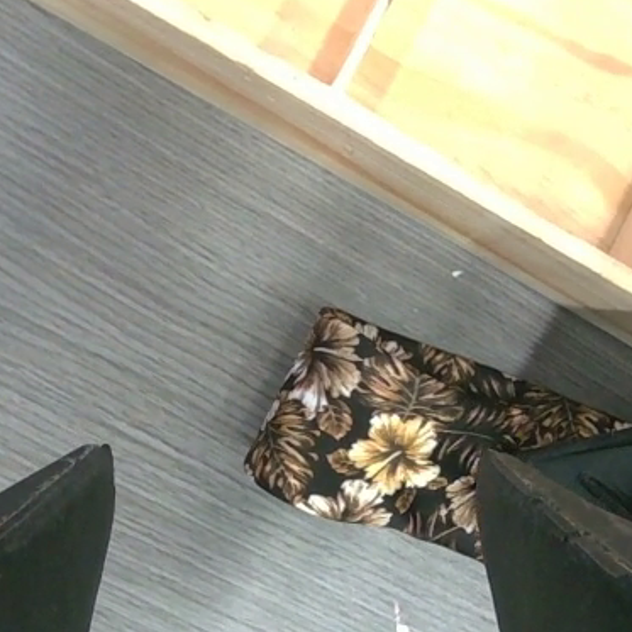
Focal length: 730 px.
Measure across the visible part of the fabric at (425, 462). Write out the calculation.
Actual size ≈ 6.1 cm
Edge pixels: (400, 530), (466, 357)
Apparent size = √((466 − 400)² + (530 − 357)²) = 185 px
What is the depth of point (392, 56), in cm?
23.1
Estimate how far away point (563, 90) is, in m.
0.24
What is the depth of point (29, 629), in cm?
10.5
